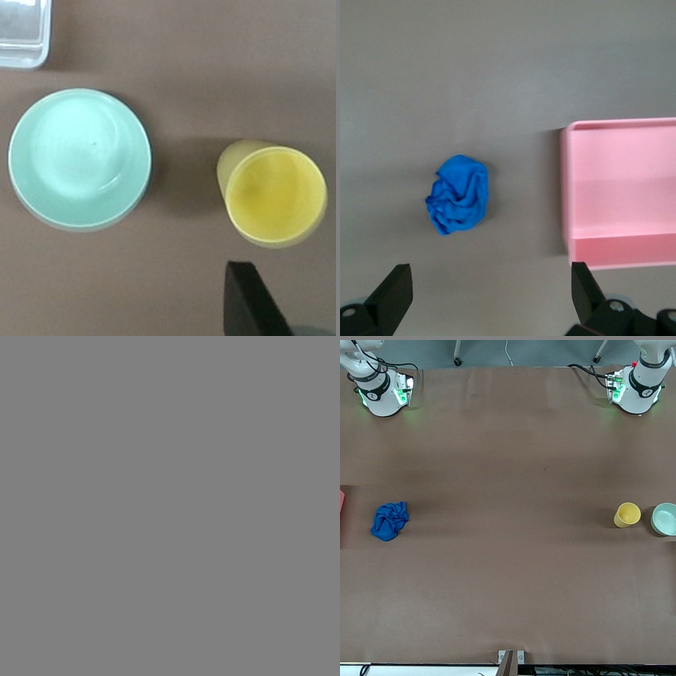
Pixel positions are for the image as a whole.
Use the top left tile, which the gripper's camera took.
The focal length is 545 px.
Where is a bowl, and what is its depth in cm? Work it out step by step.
Location: (80, 157)
Edges: (7, 159), (151, 159)
Apparent span = 151 - 7 = 144 px
Real span: about 12.6 cm
Distance = focal length * real span / apparent span = 545 * 12.6 / 144 = 47.7 cm
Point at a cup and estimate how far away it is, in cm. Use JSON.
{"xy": [273, 195], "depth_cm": 48.0}
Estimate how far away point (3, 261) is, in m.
0.504
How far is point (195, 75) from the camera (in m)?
0.488
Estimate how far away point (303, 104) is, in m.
0.490
